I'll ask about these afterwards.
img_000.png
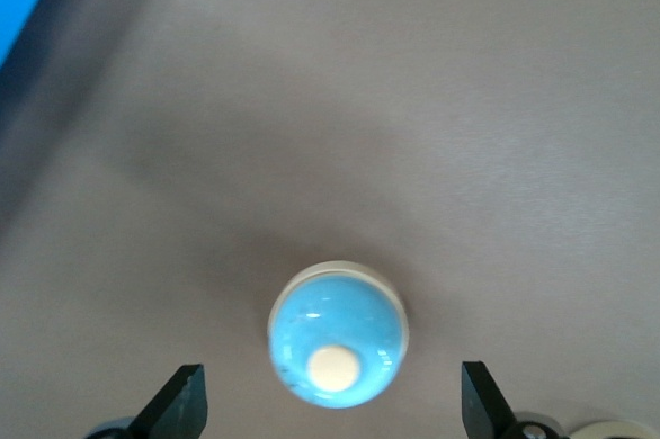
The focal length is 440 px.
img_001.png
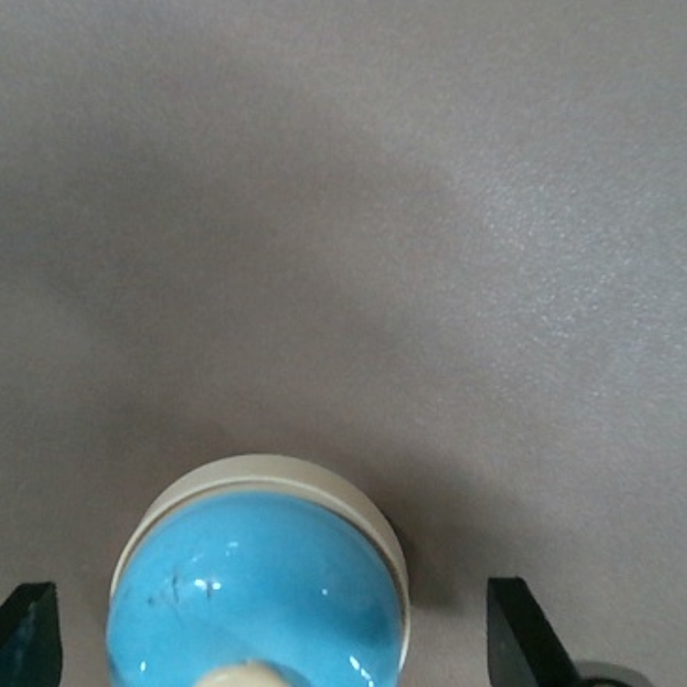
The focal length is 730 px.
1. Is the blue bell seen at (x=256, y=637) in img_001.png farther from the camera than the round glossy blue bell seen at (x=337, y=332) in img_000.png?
no
